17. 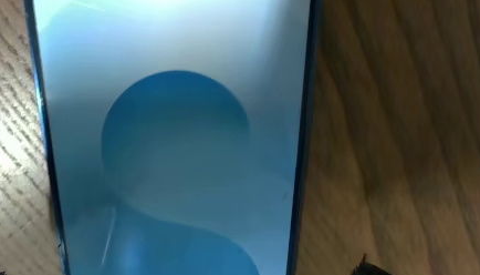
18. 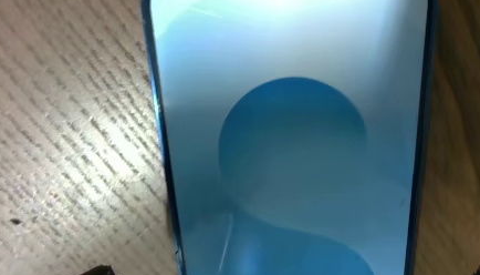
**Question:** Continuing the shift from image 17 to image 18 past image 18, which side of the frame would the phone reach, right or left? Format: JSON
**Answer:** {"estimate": "right"}

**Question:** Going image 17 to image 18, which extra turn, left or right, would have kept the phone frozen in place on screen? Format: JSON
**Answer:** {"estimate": "right"}

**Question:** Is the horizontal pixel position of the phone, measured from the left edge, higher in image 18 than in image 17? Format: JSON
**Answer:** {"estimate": "yes"}

